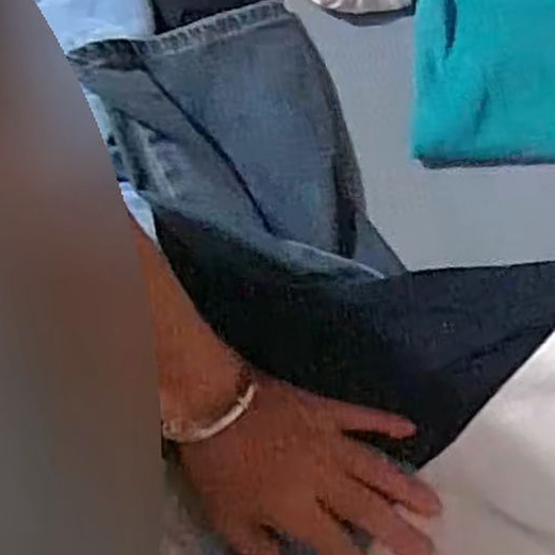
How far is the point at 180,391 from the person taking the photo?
0.513 metres

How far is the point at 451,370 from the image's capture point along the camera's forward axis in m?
0.519

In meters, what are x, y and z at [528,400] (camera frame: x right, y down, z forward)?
(0.150, 0.071, 0.506)

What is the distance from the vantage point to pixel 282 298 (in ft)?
1.745

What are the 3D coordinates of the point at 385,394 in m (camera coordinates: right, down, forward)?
(0.066, 0.068, 0.524)

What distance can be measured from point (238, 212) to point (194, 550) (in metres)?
0.192

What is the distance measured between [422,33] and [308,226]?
0.548 ft

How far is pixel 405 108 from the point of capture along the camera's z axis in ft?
1.865

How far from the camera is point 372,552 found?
0.508 meters

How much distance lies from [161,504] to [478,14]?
0.375 meters

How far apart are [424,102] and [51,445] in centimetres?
31.3

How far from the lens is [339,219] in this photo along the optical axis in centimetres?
54.0

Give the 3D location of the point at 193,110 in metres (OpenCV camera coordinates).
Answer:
(-0.055, -0.111, 0.550)

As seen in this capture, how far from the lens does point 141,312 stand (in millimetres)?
510

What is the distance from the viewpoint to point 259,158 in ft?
1.794

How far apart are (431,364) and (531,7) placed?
261 millimetres

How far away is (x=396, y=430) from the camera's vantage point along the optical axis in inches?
20.49

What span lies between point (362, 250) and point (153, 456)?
0.169 meters
